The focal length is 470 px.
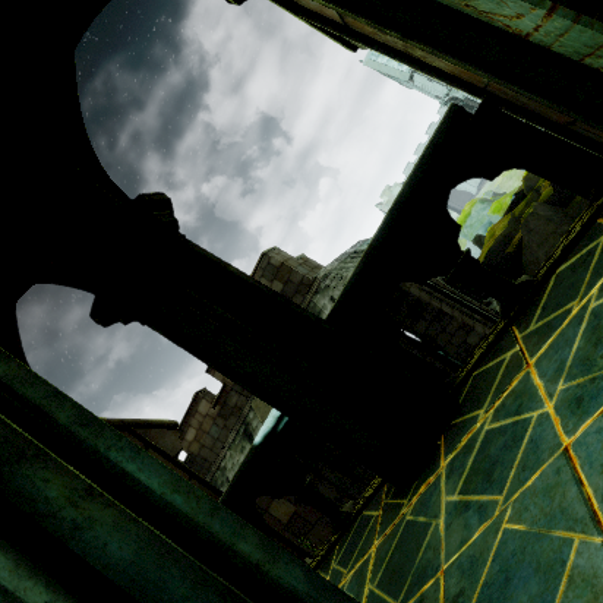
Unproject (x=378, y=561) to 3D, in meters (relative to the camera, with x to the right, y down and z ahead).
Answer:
(0.56, 1.98, 3.53)

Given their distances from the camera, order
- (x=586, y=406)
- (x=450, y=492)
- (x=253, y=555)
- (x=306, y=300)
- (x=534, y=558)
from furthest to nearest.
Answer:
(x=306, y=300) > (x=450, y=492) > (x=586, y=406) > (x=534, y=558) > (x=253, y=555)

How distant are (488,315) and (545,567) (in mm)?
13146

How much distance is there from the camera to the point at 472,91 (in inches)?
162

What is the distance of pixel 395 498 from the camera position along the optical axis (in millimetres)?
4053

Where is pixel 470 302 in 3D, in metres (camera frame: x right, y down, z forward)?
(4.94, 0.10, 14.72)

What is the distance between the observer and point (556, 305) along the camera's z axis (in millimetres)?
3379

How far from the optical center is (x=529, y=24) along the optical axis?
110 centimetres

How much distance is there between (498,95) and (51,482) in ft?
13.7

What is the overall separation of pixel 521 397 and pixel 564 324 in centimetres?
53

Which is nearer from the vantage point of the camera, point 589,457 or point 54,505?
point 54,505

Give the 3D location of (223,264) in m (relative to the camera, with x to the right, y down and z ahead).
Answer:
(-0.73, -0.32, 4.23)

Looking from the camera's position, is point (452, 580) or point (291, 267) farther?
point (291, 267)

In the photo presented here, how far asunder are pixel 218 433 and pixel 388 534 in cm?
1437

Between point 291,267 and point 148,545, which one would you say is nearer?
point 148,545

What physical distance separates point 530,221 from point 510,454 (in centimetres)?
1858

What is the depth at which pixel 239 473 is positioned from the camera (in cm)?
512

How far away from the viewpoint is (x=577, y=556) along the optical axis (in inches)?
67.3

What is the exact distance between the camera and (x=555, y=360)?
2866mm

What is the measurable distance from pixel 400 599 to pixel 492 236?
21.1 meters

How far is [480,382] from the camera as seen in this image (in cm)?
383

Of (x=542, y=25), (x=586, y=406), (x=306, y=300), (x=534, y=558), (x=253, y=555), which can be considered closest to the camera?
(x=542, y=25)

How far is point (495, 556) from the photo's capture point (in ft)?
7.08
